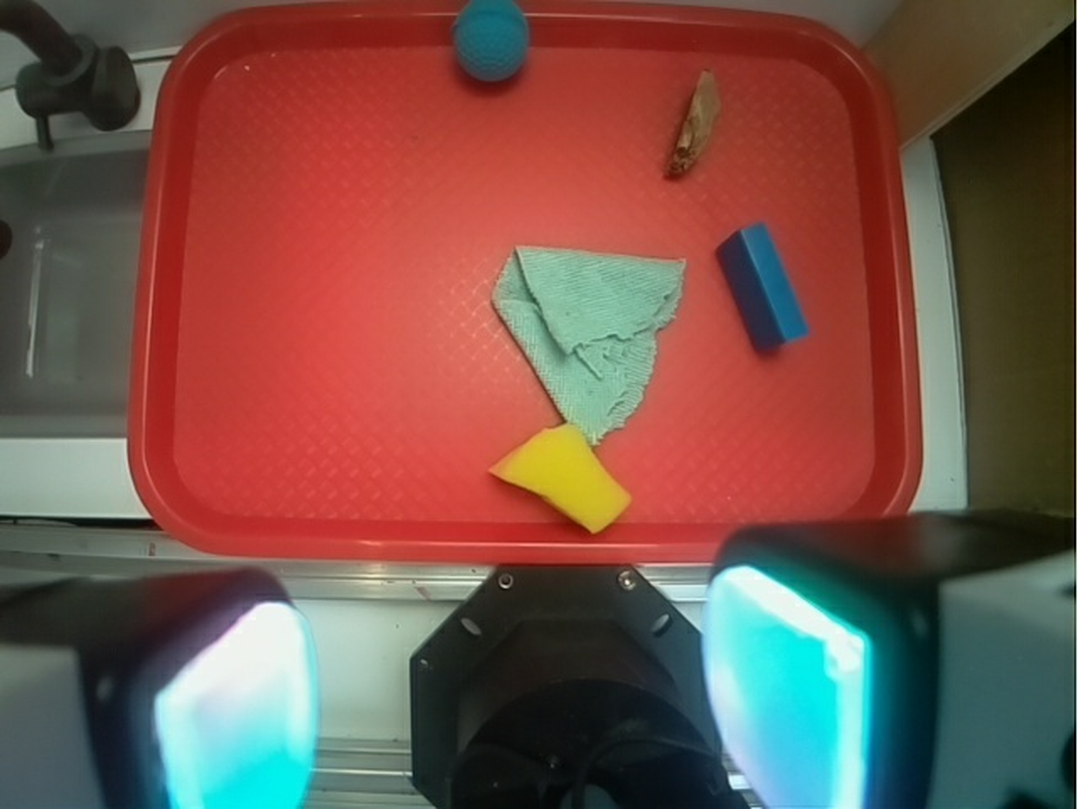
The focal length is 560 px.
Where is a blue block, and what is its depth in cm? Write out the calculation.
Position in the image: (760, 287)
Edges: (738, 232), (784, 344)
Size in pixels = √((784 - 738)² + (344 - 232)²) = 121 px
True size ≈ 6.3 cm
Depth = focal length · true size / size in pixels = 560 · 6.3 / 121 = 29.2 cm
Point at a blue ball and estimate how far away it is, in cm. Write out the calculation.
Position in the image: (492, 39)
Edges: (453, 41), (529, 41)
Size in pixels = 529 - 453 = 76 px
True size ≈ 4.2 cm
Depth = focal length · true size / size in pixels = 560 · 4.2 / 76 = 30.9 cm
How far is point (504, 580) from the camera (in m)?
0.28
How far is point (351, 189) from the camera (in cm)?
31.3
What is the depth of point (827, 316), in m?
0.31
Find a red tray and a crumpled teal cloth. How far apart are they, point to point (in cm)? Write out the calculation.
Red tray: pixel (337, 339), depth ≈ 30.7 cm
Crumpled teal cloth: pixel (592, 326), depth ≈ 29.9 cm
Offset in the image plane ≈ 14.0 cm
Depth offset = 30.7 - 29.9 = 0.8 cm
Straight-line distance = √(offset in the image plane² + depth offset²) = √(14.0² + 0.8²) = 14.0 cm
